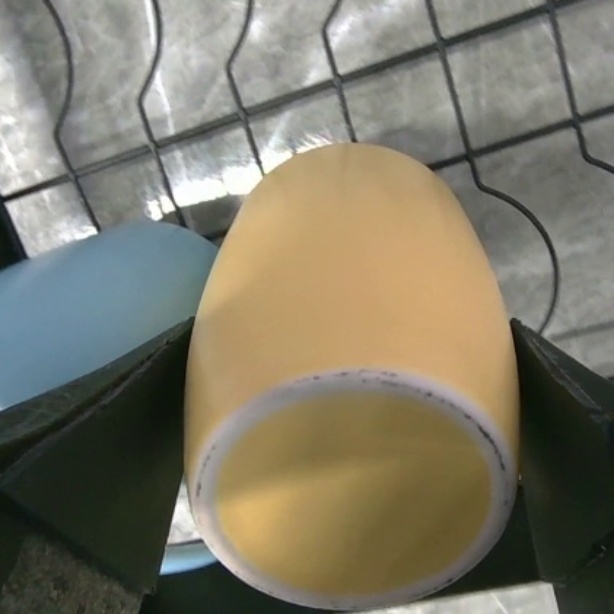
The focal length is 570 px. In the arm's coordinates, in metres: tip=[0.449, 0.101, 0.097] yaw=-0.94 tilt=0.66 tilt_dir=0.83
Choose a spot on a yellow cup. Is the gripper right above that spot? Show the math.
Yellow cup: pixel (350, 455)
Spot straight below the gripper: (352, 337)
Error right in the picture ≈ 0.011 m
Error up in the picture ≈ -0.002 m
Picture right, in the arm's axes = (cos(yaw), sin(yaw)) = (cos(-0.94), sin(-0.94)) = (0.590, -0.808)
Picture up, in the arm's axes = (-sin(yaw), cos(yaw)) = (0.808, 0.590)
Move = error right × picture right + error up × picture up = 0.011 × (0.590, -0.808) + (-0.002) × (0.808, 0.590) = (0.005, -0.010) m
Goal = tip + move = (0.449, 0.101) + (0.005, -0.010) = (0.454, 0.091) m
Distance to move = √(0.005² + (-0.010)²) = 0.011 m
Lined up (within 0.02 m)? 0.011 < 0.02, so yes
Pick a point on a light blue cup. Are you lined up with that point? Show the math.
Light blue cup: pixel (61, 312)
Spot straight below the gripper: (352, 337)
Error right in the picture ≈ -0.067 m
Error up in the picture ≈ 0.010 m
Picture right, in the arm's axes = (cos(yaw), sin(yaw)) = (cos(-0.94), sin(-0.94)) = (0.590, -0.808)
Picture up, in the arm's axes = (-sin(yaw), cos(yaw)) = (0.808, 0.590)
Move = error right × picture right + error up × picture up = -0.067 × (0.590, -0.808) + 0.010 × (0.808, 0.590) = (-0.031, 0.060) m
Goal = tip + move = (0.449, 0.101) + (-0.031, 0.060) = (0.418, 0.161) m
Distance to move = √((-0.031)² + 0.060²) = 0.068 m
Lined up (within 0.02 m)? 0.068 ≥ 0.02, so no
